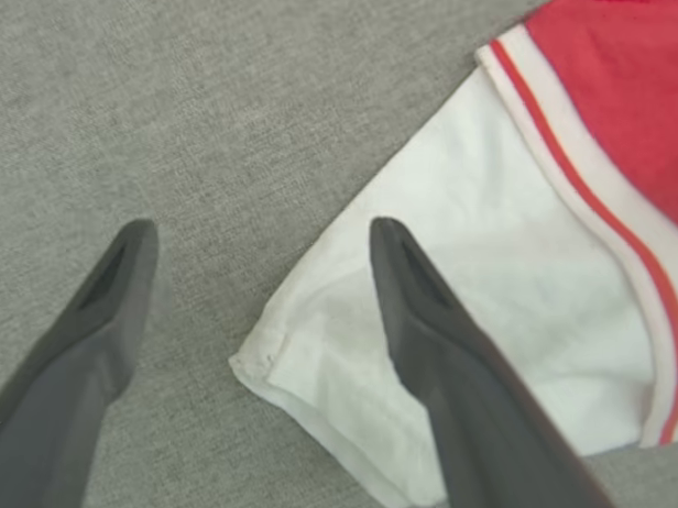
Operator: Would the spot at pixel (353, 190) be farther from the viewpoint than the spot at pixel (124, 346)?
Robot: yes
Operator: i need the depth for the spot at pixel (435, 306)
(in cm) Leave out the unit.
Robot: 8.8
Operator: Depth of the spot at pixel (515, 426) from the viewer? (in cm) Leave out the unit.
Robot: 7.1
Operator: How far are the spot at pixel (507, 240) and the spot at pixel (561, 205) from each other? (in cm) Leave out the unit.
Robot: 2.0
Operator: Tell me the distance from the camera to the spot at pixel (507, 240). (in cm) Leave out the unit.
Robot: 17.4
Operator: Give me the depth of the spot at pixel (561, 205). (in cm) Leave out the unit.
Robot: 17.5
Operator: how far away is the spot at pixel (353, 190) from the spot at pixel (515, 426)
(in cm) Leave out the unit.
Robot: 10.9
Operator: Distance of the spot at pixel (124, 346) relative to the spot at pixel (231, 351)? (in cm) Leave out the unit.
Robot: 9.1
